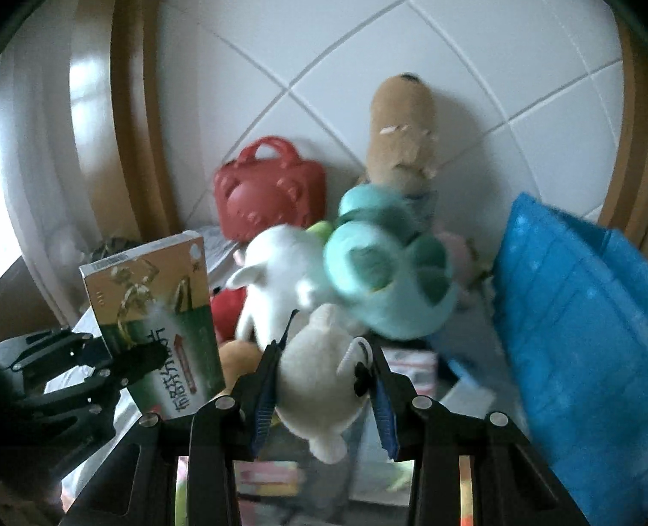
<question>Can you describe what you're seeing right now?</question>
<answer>My black gripper is at a white plush toy in front of a pile of other soft toys, with a book and another black gripper on the left and a blue container on the right.</answer>
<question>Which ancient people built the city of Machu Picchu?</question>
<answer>The Inca</answer>
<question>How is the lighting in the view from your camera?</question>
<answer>Dim, with brighter light from the left</answer>
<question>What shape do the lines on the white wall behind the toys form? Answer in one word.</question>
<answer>Diamonds</answer>
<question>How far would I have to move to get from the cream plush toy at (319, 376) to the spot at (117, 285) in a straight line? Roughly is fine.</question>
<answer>roughly 11cm</answer>
